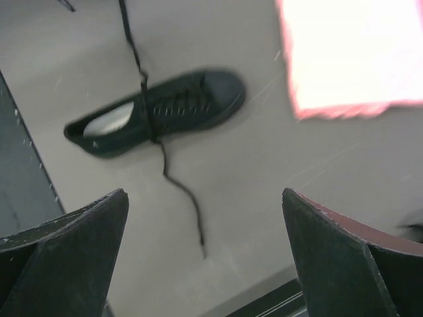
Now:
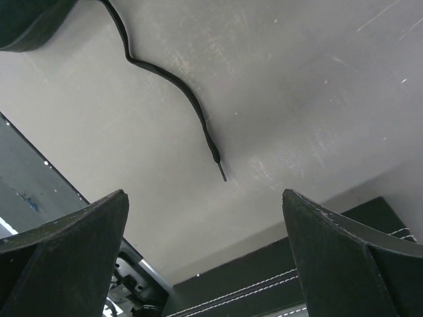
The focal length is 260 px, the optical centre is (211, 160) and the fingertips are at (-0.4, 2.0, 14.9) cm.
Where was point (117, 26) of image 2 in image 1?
[164, 159]
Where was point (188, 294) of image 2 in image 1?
out of view
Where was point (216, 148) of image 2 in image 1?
[202, 235]
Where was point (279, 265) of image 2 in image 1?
out of view
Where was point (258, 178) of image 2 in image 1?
[225, 260]
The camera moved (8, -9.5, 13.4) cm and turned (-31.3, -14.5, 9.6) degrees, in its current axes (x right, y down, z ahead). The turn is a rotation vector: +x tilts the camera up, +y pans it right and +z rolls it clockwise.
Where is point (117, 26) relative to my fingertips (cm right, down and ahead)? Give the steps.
Same point in image 1: (164, 159)
Lens distortion: small
Without the rotation = (164, 159) rotated by (31.3, 14.5, -9.6) degrees = (217, 6)
Shift in x = 217 - 117 = 100 px
Pixels from centre = 217 - 211 = 6 px
Depth = (focal length * move right - pixels from centre * move ahead) / shift = (260 * 8 - 6 * 13.4) / 100 = (2080 - 80.4) / 100 = 1999.6 / 100 = 20.0 cm
Right of the camera ~ -7.3 cm
Down from the camera ~ -10.5 cm
From the fingertips = (right, down, depth) - fingertips = (-7.3, -10.5, 20.0) - (-0.4, 2.0, 14.9) = (-6.9, -12.5, 5.1) cm
Is that point where the fingertips would close? no
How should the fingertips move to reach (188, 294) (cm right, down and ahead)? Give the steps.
Same point in image 1: out of view, so can't triangulate
Depth by eye ~ 27.9 cm
Right of the camera = (x - centre x) * depth / focal length = (188 - 211) * 27.9 / 260 = -2.5 cm
Down from the camera = (y - centre y) * depth / focal length = (294 - 160) * 27.9 / 260 = 14.4 cm
From the fingertips = (right, down, depth) - fingertips = (-2.5, 14.4, 27.9) - (-0.4, 2.0, 14.9) = (-2.1, 12.4, 13.0) cm
Is that point where the fingertips would close? no
